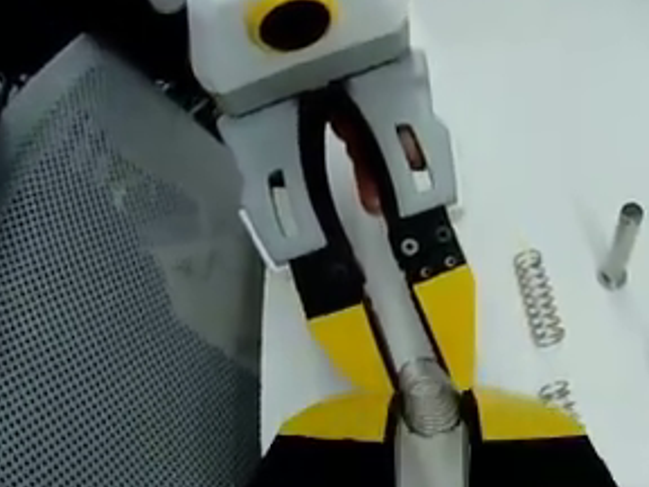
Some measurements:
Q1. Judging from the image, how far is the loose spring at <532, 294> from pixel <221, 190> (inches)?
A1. Around 8.4 inches, point to point.

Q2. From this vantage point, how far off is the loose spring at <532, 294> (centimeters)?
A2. About 23.9 centimeters.

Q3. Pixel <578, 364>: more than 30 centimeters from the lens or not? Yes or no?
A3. no

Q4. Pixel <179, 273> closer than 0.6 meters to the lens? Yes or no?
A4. yes

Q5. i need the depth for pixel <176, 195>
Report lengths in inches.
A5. It's 11.5 inches away.

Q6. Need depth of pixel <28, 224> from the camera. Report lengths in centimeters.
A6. Estimated at 20.5 centimeters.

